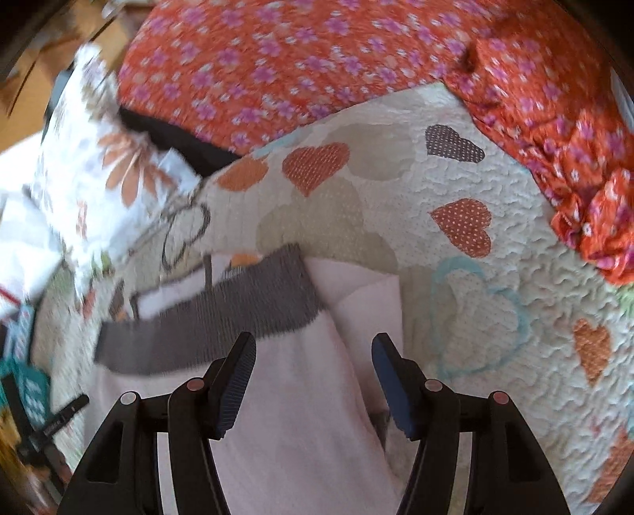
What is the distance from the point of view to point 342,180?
24.1 cm

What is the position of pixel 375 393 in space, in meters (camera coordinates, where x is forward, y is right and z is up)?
(0.143, 0.041, -0.080)

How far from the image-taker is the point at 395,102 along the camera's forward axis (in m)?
0.29

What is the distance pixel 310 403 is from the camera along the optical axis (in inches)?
5.60

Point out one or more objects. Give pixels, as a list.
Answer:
- orange flowered cloth [317,60]

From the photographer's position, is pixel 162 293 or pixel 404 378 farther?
pixel 162 293

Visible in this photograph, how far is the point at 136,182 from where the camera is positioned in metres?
0.29

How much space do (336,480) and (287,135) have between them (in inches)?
16.76

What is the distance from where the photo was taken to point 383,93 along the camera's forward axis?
12.32 inches

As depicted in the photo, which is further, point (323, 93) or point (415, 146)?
point (323, 93)

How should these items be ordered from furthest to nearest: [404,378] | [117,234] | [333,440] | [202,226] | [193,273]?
[117,234], [202,226], [193,273], [333,440], [404,378]

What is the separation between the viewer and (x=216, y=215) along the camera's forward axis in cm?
29.1

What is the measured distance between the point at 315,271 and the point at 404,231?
0.275ft

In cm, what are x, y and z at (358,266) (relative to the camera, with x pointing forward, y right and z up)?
(19.2, 3.6, 0.5)

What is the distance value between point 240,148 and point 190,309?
30.6cm

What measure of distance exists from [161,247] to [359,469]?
1.204ft

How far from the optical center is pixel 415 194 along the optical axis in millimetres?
206

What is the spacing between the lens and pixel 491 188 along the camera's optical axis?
182 mm
